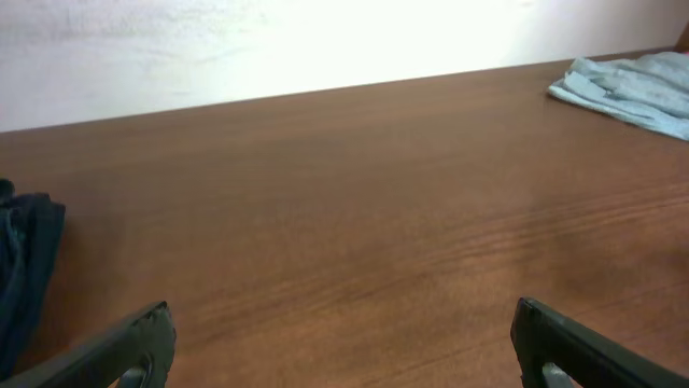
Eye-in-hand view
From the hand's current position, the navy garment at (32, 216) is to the left.
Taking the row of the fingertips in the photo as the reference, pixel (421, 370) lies below it.
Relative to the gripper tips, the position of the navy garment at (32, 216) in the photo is higher.
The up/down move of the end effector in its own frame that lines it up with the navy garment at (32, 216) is 2.5 inches down.
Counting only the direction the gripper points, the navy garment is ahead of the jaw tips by 6.6 inches.
